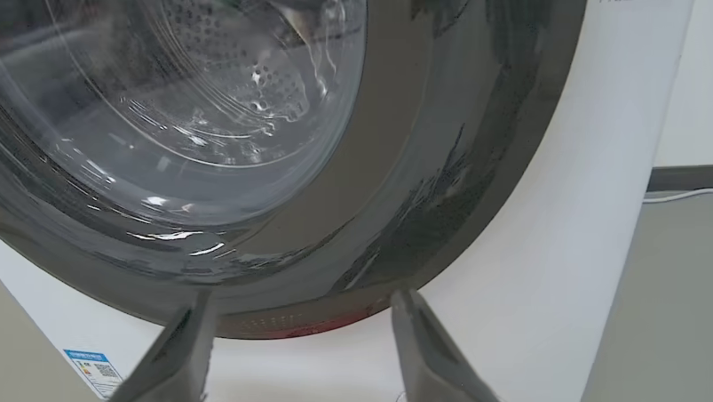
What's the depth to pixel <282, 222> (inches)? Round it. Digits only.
11
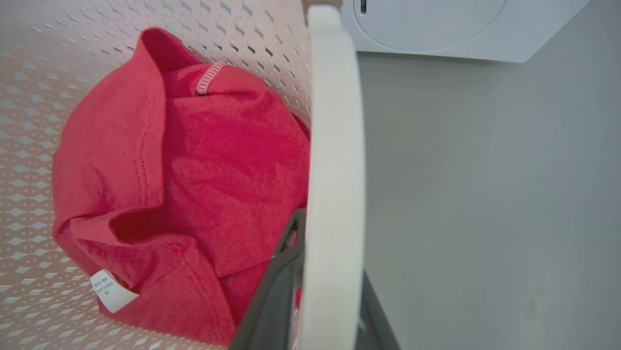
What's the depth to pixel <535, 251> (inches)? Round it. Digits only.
6
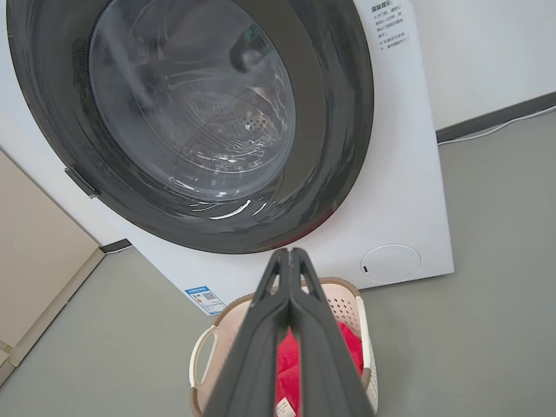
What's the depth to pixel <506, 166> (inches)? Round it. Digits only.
25
